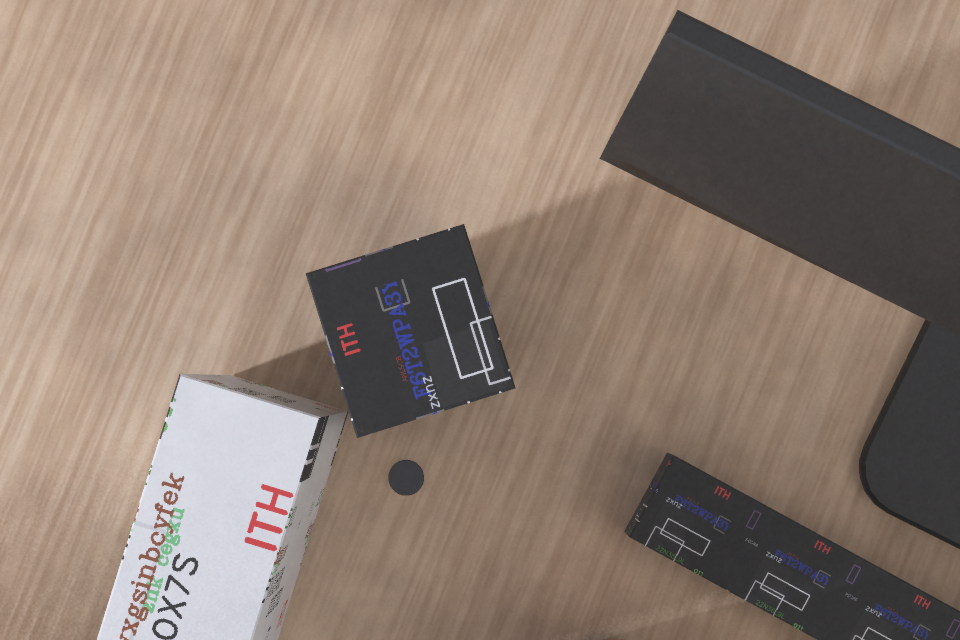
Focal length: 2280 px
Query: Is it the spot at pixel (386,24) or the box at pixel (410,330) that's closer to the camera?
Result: box at pixel (410,330)
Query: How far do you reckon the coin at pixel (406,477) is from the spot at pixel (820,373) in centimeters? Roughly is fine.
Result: 22
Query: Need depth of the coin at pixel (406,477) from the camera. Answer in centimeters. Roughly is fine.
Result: 115
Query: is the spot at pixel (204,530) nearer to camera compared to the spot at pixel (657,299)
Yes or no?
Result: yes
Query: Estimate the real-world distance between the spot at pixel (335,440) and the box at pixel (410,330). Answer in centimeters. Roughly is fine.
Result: 17
